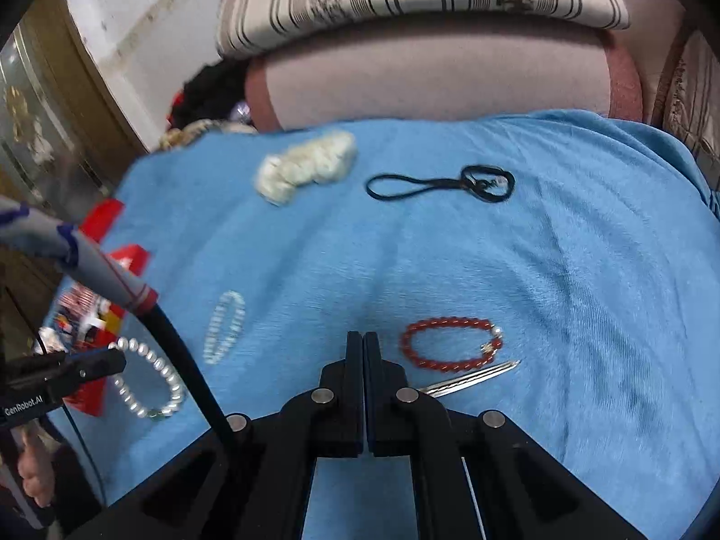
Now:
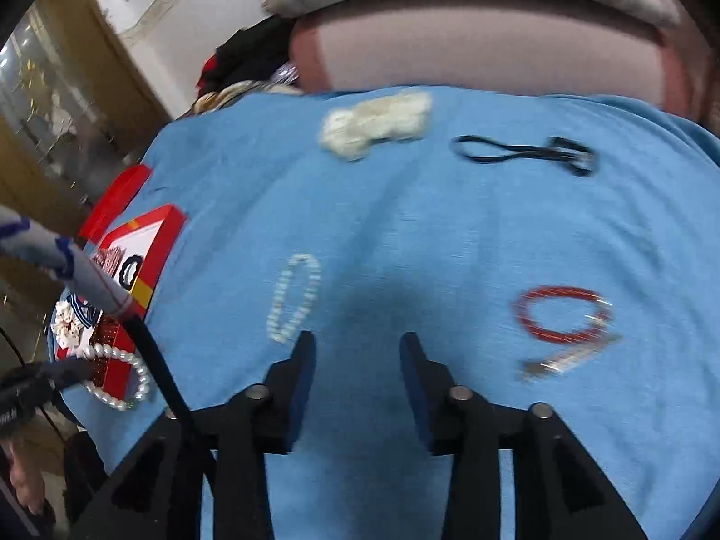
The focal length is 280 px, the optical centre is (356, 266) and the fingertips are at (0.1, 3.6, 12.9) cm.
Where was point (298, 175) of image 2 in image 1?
[236, 220]
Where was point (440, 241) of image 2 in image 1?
[342, 279]
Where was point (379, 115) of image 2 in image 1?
[302, 161]
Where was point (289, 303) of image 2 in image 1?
[220, 334]
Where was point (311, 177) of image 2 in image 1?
[246, 222]
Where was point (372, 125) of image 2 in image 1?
[295, 172]
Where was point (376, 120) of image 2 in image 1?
[298, 167]
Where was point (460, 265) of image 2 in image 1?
[354, 302]
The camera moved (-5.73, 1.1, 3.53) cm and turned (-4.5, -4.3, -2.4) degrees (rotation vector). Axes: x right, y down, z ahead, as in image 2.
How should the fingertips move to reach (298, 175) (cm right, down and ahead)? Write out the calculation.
Match in image 1: (236, 220)
Lens distortion: too large to triangulate
Depth by eye ≈ 29.5 cm
Right of the camera ≈ -6.5 cm
Down from the camera ≈ -10.1 cm
Offset = (right, down, depth) - fingertips = (-6.5, -10.1, 29.5) - (0.1, 3.6, 12.9) = (-6.6, -13.7, 16.6) cm
Between the fingers? no
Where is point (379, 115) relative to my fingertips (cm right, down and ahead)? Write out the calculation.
Match in image 1: (302, 161)
Lens distortion: too large to triangulate
Depth by eye ≈ 26.6 cm
Right of the camera ≈ 2.5 cm
Down from the camera ≈ -16.2 cm
Offset = (right, down, depth) - fingertips = (2.5, -16.2, 26.6) - (0.1, 3.6, 12.9) = (2.4, -19.8, 13.7) cm
Between the fingers? no
